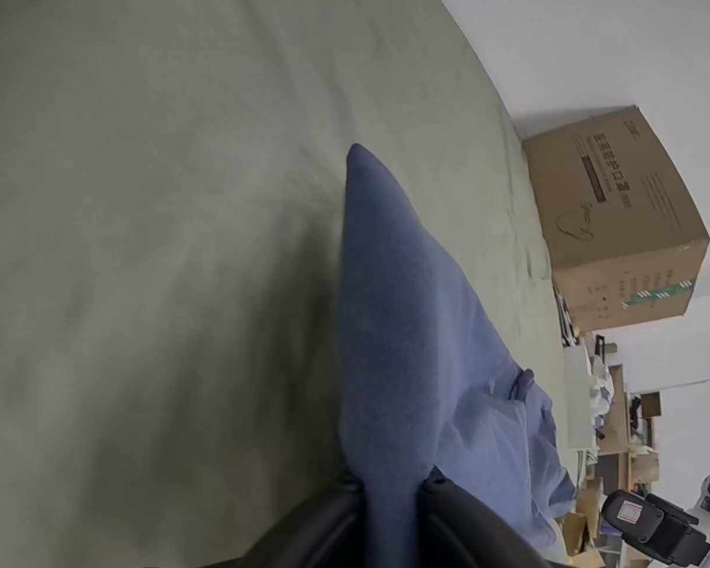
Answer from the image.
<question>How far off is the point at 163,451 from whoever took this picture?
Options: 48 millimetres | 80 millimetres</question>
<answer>80 millimetres</answer>
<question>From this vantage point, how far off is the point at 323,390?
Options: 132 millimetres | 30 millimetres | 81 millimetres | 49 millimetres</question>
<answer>132 millimetres</answer>
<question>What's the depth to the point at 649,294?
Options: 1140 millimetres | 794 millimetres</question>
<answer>794 millimetres</answer>
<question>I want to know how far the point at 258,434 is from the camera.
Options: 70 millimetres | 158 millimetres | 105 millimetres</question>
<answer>105 millimetres</answer>
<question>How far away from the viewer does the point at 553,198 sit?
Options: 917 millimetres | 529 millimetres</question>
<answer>917 millimetres</answer>
